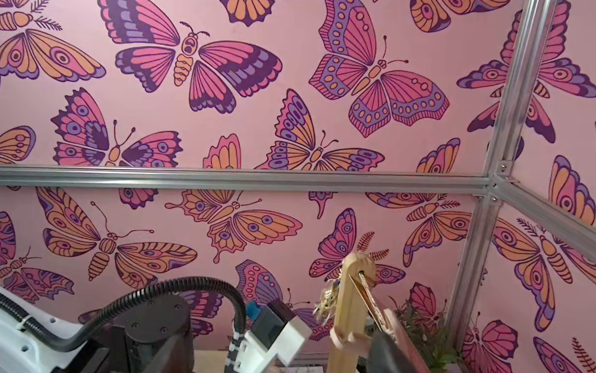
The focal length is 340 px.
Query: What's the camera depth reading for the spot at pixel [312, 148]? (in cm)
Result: 64.7
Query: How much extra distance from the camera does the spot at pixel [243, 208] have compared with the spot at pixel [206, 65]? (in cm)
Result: 10.5
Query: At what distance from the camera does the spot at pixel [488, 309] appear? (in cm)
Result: 74.4
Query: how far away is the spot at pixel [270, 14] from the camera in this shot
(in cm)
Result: 55.4
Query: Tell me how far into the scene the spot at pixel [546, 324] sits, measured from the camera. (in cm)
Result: 60.5
